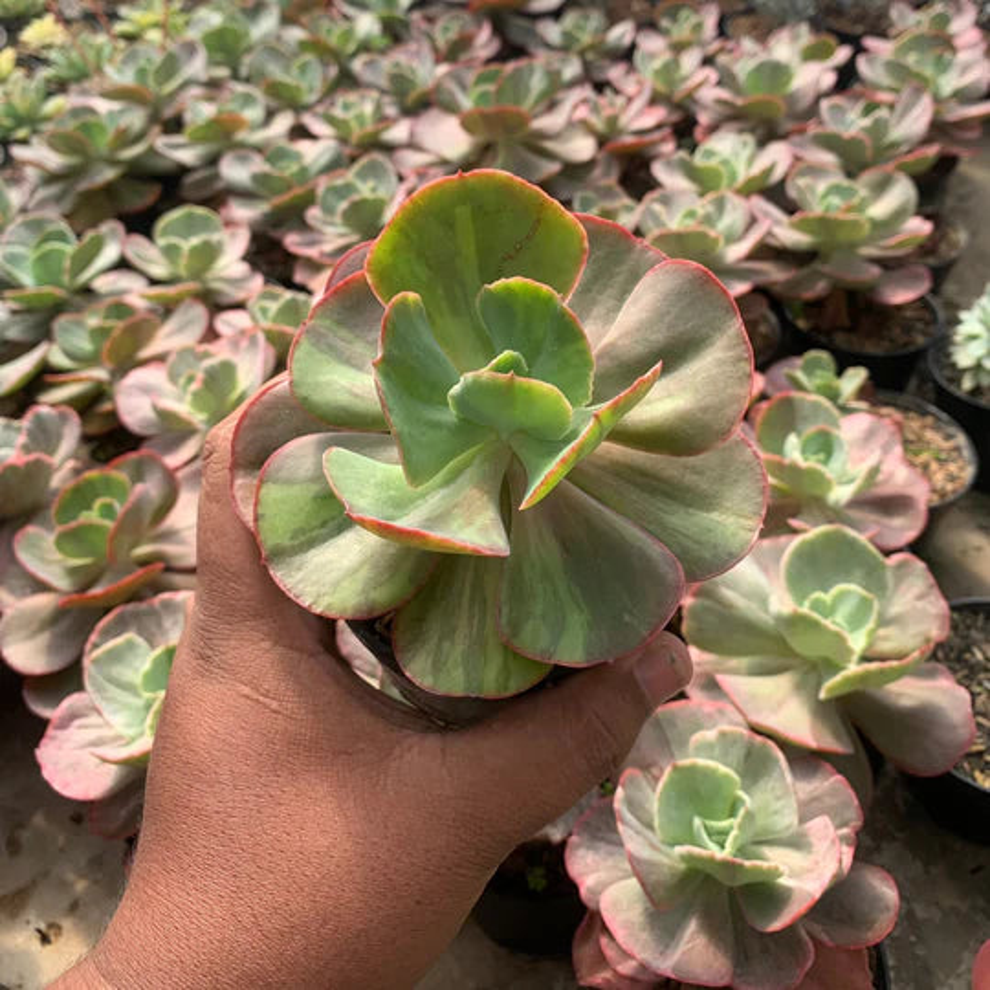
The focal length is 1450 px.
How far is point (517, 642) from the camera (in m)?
0.36
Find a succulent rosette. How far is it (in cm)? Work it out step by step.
Position in the image: (505, 439)
Edge pixels: (266, 563), (736, 318)
Size in the image = √((736 − 266)² + (563 − 318)²) = 530 px
Actual size ≈ 13.9 cm
Depth = focal length × actual size ÷ size in the image = 1450 × 13.9 ÷ 530 = 38.0 cm
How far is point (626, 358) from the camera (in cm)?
39.3
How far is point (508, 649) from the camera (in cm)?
37.6
